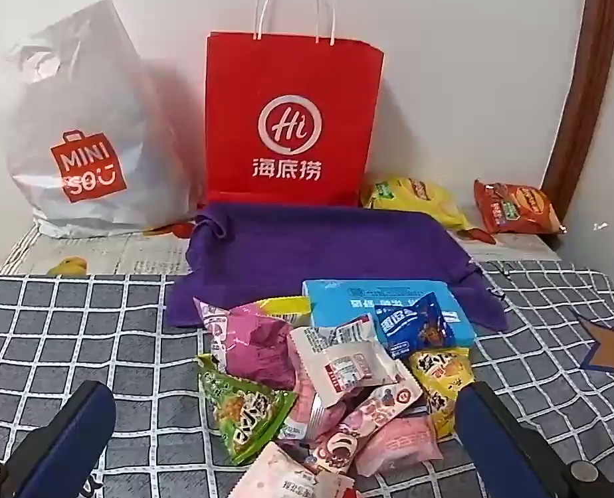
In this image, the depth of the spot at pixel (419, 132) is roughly 68 centimetres.
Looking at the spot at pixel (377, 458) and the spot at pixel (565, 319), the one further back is the spot at pixel (565, 319).
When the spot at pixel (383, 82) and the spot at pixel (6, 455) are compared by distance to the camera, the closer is the spot at pixel (6, 455).
